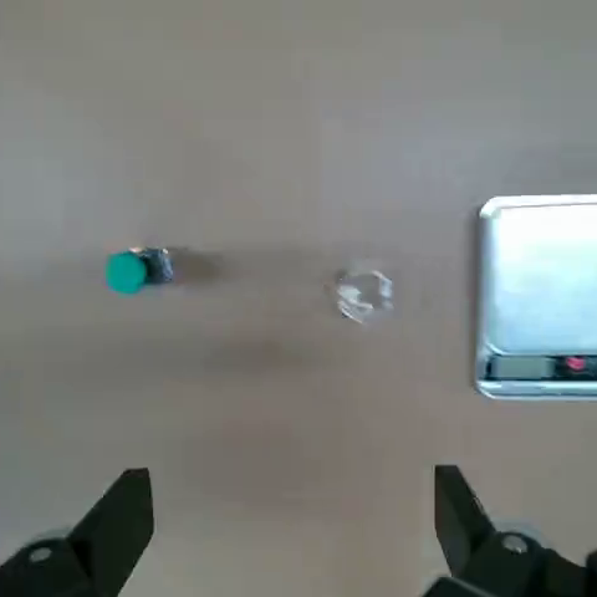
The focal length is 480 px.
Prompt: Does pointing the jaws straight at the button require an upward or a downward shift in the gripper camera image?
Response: Up.

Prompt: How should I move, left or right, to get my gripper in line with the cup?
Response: Right.

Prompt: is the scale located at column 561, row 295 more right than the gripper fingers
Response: Yes.

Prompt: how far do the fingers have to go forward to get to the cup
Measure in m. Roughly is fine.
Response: 0.35 metres.

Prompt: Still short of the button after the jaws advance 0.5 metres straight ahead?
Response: No.

